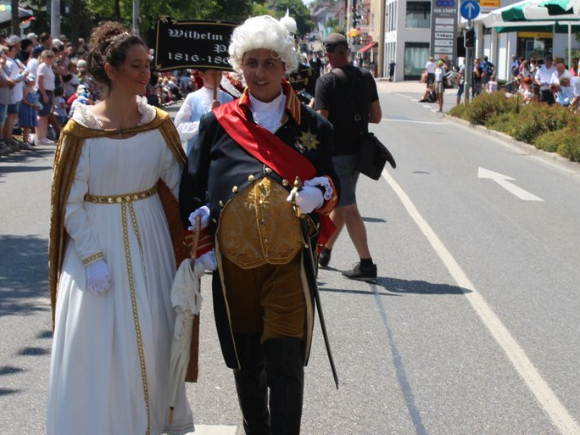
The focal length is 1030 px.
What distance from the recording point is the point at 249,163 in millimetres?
4254

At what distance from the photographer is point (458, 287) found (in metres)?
8.28

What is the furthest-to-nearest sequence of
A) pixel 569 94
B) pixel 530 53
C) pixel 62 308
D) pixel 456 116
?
pixel 530 53, pixel 456 116, pixel 569 94, pixel 62 308

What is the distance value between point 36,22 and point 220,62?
6337 centimetres

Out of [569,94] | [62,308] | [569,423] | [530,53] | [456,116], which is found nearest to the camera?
[62,308]

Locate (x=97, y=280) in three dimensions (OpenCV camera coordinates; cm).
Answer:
(-77, 25, 414)

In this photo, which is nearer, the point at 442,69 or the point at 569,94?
the point at 569,94

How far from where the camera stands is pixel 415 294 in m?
7.97

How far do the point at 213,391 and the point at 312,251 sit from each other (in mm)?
1576

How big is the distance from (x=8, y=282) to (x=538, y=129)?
52.2ft

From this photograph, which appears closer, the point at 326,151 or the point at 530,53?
the point at 326,151

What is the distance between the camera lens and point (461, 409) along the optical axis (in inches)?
210

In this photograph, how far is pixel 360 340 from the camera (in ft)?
21.7

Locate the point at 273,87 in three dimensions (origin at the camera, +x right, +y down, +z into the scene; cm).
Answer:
(-7, -54, 431)

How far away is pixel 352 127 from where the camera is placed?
27.1 feet

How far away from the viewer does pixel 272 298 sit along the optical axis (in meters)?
4.26

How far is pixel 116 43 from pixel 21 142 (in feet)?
52.7

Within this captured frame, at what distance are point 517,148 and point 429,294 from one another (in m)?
14.6

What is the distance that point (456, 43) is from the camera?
115 feet

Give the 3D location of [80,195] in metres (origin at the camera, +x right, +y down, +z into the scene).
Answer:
(-0.86, -0.09, 4.26)

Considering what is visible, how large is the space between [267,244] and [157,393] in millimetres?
782

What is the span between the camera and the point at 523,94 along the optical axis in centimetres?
2962

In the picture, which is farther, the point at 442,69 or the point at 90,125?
the point at 442,69
